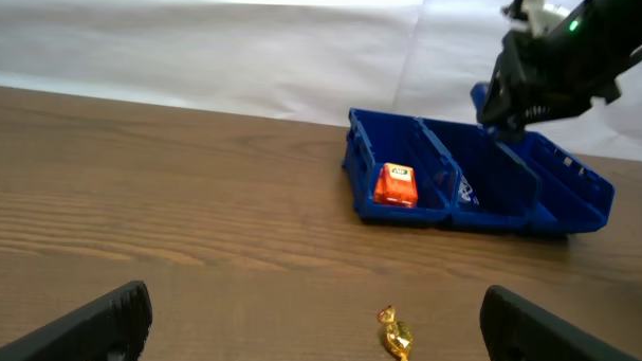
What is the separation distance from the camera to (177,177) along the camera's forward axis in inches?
16.35

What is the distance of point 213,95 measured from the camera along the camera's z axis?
56.2 cm

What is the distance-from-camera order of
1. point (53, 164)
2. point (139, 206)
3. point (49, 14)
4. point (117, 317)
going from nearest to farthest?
point (117, 317), point (139, 206), point (53, 164), point (49, 14)

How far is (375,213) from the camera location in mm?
383

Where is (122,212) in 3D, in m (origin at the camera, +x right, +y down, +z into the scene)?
(-0.206, 0.033, 0.346)

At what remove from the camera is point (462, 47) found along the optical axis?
0.55 m

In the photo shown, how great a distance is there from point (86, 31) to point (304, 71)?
0.33m

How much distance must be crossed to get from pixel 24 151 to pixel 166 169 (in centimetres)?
16.9

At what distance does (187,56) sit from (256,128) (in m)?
0.15

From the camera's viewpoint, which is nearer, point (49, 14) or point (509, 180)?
point (509, 180)

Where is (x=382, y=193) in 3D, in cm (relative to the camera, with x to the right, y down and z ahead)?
(6.9, 1.4, 39.4)

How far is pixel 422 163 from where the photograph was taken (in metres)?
0.43

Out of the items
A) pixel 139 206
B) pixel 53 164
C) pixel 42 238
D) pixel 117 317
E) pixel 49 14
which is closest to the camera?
pixel 117 317

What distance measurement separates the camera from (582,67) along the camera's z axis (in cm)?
29.3

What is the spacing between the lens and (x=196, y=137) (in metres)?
0.51

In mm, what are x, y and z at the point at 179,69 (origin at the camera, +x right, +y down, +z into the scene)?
(-226, -177, 535)

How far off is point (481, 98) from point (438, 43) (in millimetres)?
188

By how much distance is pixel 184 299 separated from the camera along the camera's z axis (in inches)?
10.90

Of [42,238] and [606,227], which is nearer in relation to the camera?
[42,238]

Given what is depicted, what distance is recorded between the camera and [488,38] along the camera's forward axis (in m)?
0.54

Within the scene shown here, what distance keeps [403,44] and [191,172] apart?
1.214ft

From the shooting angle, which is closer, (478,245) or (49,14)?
(478,245)

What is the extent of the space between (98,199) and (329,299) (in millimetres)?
265
